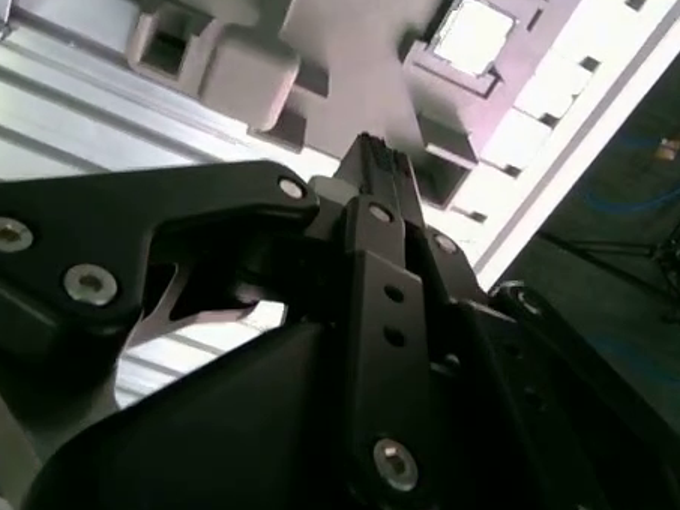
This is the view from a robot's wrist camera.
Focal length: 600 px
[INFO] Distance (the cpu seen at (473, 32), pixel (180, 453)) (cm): 30
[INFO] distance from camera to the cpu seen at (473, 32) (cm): 31
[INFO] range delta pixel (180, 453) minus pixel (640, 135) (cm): -124
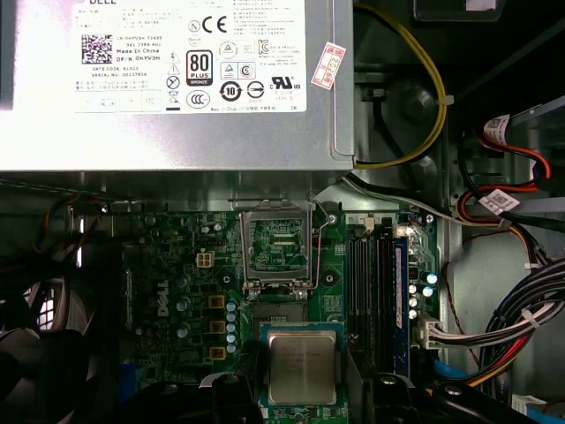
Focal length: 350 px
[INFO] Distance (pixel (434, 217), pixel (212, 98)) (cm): 20
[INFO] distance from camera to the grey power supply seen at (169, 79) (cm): 11
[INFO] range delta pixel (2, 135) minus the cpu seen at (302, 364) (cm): -4
